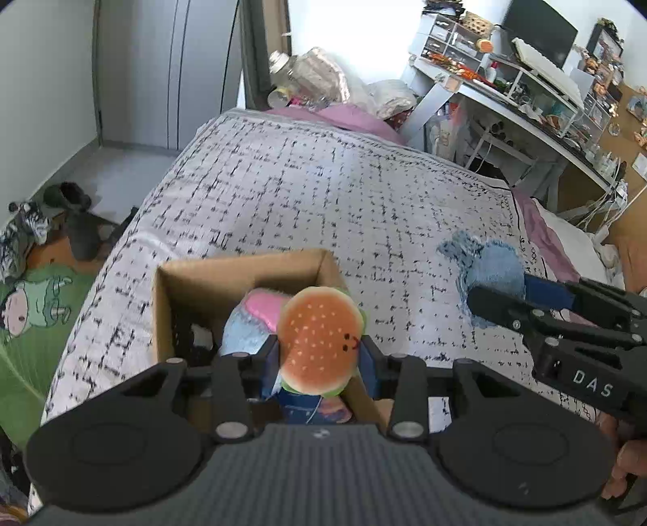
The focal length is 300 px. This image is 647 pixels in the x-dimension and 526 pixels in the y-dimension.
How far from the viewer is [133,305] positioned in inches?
11.04

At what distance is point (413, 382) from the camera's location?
0.083 m

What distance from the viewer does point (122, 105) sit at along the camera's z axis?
106.4 cm

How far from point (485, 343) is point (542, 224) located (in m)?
0.519

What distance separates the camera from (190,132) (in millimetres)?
1199

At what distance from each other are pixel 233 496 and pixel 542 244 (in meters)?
0.804

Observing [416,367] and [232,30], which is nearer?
[416,367]

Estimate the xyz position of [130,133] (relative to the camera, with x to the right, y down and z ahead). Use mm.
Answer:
(-953, -682, 1175)

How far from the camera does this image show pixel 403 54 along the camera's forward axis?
899 mm

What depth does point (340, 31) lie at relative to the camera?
2.841ft

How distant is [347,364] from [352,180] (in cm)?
45.9

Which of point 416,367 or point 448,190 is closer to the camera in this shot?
point 416,367

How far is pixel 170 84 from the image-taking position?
101.7 centimetres

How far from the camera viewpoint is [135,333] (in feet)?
0.862

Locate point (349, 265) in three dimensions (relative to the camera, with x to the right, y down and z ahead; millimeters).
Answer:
(40, -5, 399)

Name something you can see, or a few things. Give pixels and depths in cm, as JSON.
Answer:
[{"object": "plush hamburger", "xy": [322, 340], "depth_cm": 14.1}, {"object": "cluttered desk", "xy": [506, 89], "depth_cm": 79.0}, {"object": "open cardboard box", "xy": [239, 269], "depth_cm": 25.7}]

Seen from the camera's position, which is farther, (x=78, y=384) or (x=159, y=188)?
(x=159, y=188)

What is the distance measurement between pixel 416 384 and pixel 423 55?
3.491ft
